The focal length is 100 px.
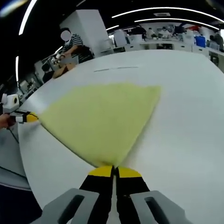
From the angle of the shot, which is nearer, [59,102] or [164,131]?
[164,131]

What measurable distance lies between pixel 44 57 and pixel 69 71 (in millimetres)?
4575

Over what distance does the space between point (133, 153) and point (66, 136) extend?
0.470ft

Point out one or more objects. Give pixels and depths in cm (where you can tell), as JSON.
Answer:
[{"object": "person", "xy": [72, 45]}, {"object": "garment", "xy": [100, 119], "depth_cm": 19.4}]

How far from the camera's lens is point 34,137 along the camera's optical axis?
0.832ft

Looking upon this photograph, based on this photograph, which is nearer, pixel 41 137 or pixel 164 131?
pixel 164 131

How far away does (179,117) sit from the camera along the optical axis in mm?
141

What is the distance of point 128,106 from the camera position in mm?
198

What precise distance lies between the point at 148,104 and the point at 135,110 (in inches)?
1.19

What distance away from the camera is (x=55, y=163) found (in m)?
0.155

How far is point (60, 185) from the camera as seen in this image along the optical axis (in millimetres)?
117

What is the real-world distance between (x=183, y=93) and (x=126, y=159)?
193 millimetres

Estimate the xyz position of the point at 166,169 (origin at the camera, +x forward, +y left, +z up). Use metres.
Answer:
(0.095, -0.068, -0.070)

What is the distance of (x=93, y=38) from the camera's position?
7.700ft

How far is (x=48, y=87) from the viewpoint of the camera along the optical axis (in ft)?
2.648

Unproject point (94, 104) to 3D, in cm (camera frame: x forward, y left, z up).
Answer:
(24.5, 4.2, 1.8)

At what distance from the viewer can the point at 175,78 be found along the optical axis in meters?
0.247

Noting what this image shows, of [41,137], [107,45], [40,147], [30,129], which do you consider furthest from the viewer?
[107,45]
